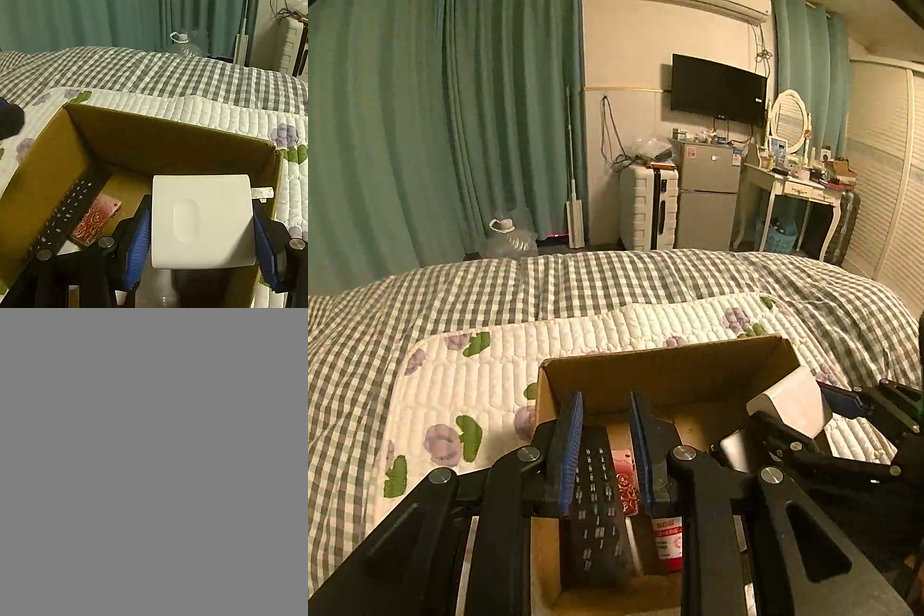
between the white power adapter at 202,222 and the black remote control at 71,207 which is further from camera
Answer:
the black remote control
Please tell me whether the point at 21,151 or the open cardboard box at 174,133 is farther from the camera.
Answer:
the point at 21,151
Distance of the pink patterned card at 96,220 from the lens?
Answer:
23.5 centimetres
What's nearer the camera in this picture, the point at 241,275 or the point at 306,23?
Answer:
the point at 241,275
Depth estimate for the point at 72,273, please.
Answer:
7.3 centimetres
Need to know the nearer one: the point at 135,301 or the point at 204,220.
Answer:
the point at 204,220
